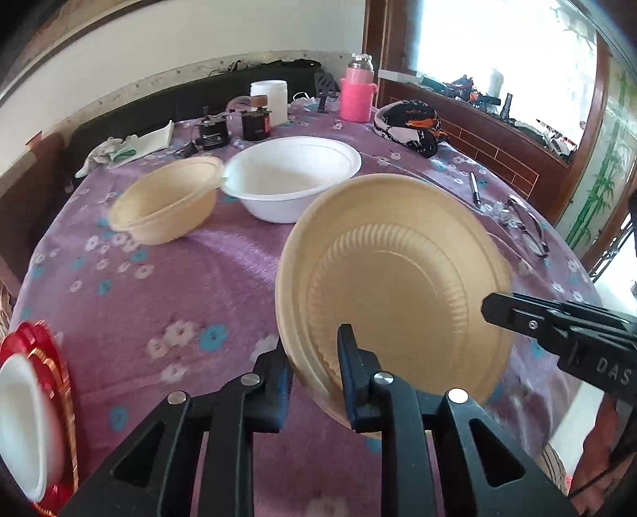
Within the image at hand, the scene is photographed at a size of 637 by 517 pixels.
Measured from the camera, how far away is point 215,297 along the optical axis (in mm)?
189

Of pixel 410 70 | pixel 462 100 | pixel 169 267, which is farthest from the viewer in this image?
pixel 410 70

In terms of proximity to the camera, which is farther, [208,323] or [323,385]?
[208,323]

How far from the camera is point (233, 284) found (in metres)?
0.199

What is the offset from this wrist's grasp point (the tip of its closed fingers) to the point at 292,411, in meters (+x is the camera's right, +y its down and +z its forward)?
(-0.015, 0.055, 0.004)

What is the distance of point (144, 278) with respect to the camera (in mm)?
196

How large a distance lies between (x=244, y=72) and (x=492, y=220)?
5.088 ft

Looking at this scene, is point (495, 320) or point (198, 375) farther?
point (198, 375)

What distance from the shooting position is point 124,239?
231mm

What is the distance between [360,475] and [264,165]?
31.9 cm

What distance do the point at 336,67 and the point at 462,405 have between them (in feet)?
6.753

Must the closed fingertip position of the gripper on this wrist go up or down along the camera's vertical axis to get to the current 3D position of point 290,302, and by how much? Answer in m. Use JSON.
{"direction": "up", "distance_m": 0.020}

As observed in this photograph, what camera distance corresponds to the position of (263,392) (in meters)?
0.074

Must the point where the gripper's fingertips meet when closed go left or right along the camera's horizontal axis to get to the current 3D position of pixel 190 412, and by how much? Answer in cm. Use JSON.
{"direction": "left", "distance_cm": 4.1}

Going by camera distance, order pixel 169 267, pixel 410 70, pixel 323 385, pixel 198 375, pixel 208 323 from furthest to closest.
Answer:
1. pixel 410 70
2. pixel 169 267
3. pixel 208 323
4. pixel 198 375
5. pixel 323 385

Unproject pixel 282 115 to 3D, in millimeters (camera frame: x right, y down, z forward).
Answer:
(-82, -349, 481)

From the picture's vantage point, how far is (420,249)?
158 mm

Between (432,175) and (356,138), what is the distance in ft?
0.560

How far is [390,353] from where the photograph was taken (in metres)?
0.138

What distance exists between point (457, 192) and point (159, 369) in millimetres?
437

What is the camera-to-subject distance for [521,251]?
24.5 cm

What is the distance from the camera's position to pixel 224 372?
148 mm

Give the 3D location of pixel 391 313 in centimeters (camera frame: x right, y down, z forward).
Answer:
(4.6, 2.8, 14.6)

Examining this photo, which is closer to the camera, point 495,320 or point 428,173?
point 495,320

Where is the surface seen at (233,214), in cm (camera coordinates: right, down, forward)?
(-9.3, -5.9, 25.8)

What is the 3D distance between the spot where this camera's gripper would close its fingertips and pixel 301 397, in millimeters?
51

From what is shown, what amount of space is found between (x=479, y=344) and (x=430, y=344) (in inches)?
1.34
